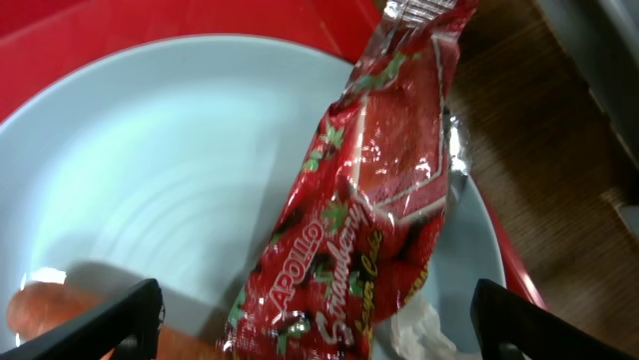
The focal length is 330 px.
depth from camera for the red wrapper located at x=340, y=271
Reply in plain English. Roughly 0.091 metres from the viewpoint.
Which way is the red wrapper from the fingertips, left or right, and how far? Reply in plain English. Approximately 0.007 metres right.
